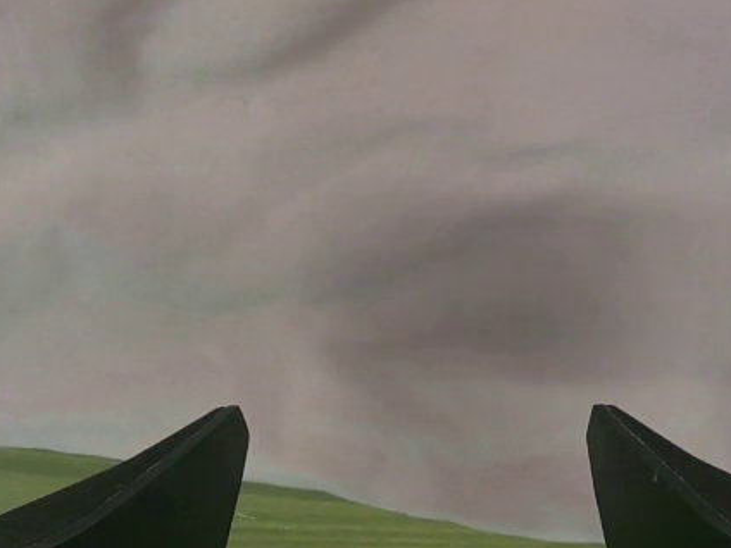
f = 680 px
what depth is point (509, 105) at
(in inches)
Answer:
6.3
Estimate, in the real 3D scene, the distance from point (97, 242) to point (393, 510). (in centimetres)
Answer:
11.5
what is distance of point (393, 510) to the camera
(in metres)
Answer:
0.203
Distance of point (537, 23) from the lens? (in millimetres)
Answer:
152
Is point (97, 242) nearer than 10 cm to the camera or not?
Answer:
no
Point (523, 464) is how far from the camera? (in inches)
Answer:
7.4
